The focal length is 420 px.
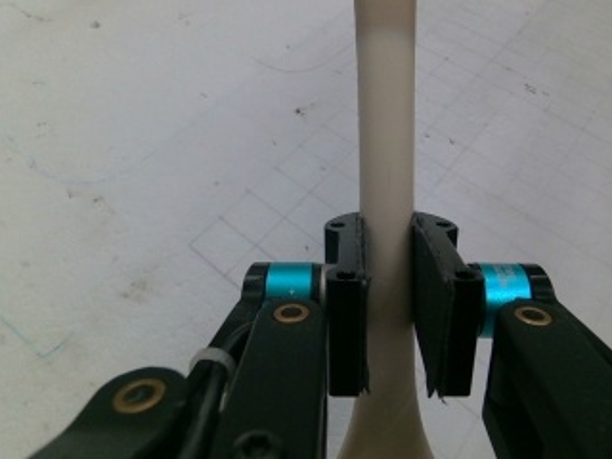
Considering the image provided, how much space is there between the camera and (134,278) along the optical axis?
0.192 meters

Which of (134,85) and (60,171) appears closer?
(60,171)

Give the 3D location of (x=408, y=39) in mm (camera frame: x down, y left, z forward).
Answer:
(-43, -23, 92)

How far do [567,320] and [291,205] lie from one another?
15.5cm

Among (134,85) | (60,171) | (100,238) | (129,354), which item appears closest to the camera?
(129,354)

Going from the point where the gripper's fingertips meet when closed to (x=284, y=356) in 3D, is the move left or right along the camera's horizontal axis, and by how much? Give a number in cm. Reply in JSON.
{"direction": "left", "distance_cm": 2.4}

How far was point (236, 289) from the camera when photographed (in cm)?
18.7

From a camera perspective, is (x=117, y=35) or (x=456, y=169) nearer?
(x=456, y=169)

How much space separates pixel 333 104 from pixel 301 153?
0.140ft

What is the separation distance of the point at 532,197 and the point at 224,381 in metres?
0.198

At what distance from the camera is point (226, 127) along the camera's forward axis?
236 millimetres

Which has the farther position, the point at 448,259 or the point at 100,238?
the point at 100,238

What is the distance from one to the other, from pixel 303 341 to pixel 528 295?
44mm

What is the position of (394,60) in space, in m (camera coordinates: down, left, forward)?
(-0.038, -0.020, 0.092)

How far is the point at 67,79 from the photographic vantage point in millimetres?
258

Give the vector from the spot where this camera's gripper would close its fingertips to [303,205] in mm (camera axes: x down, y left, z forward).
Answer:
(-19, 22, 97)

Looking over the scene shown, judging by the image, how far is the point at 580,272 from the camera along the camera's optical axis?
18.5 cm

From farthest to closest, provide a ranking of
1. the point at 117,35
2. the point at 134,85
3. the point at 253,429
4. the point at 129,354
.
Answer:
1. the point at 117,35
2. the point at 134,85
3. the point at 129,354
4. the point at 253,429

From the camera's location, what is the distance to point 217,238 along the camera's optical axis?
20.0 cm

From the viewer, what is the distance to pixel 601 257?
18.8 centimetres

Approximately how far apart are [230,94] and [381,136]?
0.579 feet

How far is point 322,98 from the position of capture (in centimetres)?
24.6

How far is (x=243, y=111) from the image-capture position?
0.793 ft

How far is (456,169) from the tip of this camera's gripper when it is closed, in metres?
0.128

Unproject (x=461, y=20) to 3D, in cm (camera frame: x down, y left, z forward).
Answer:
(-14.9, -11.1, 28.4)

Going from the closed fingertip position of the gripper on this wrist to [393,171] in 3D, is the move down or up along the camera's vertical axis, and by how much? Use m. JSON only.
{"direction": "up", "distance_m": 0.021}

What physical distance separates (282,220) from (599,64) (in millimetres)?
240
